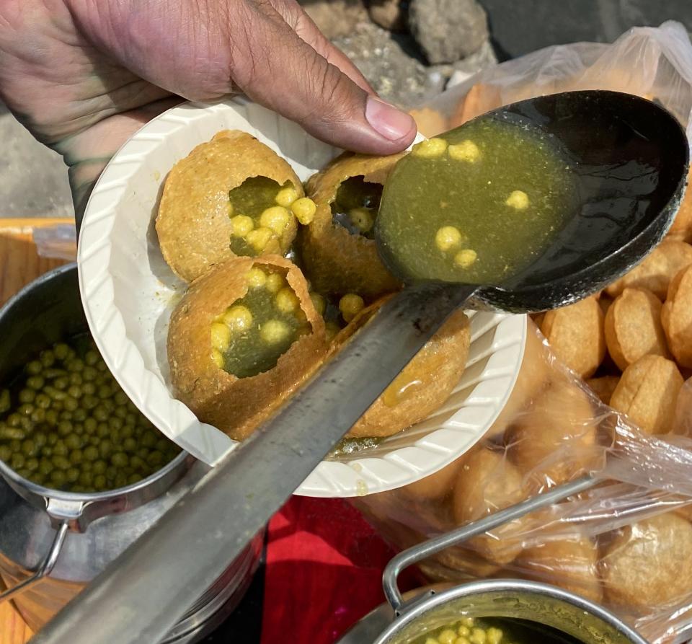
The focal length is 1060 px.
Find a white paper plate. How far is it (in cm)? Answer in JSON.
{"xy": [153, 293], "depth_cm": 35.0}
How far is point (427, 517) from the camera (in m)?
0.40
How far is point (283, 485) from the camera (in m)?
0.25
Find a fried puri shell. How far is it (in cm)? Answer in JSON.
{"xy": [213, 379], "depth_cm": 31.4}
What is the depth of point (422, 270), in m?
0.32
